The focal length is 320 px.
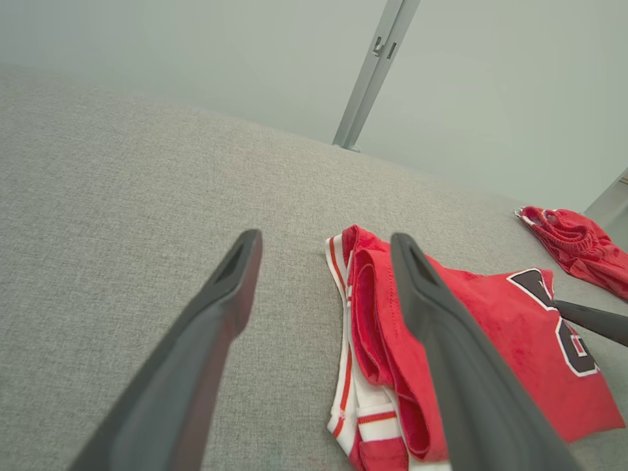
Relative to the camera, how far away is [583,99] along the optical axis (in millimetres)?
812

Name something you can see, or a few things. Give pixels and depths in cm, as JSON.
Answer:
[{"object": "garment", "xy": [507, 340], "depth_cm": 21.2}]

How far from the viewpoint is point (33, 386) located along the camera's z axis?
0.15 meters

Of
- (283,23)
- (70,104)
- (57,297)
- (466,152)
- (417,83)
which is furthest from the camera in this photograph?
(466,152)

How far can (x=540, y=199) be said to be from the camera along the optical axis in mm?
1020

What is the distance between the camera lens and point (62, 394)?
15.2cm

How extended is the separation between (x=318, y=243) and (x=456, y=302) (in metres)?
0.20

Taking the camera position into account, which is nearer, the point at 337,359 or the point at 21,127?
the point at 337,359

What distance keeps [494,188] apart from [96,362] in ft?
3.49

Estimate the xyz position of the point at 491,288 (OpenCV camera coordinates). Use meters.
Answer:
(0.132, 0.040, 0.237)

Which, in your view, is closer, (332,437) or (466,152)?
(332,437)

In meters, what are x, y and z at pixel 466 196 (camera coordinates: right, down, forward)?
(0.237, -0.061, 0.493)

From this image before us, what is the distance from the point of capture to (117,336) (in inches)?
6.93

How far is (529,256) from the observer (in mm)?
398

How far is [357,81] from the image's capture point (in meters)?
0.70

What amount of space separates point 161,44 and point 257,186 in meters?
0.50

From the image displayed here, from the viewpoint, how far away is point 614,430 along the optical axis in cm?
25.2

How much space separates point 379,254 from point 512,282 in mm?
119
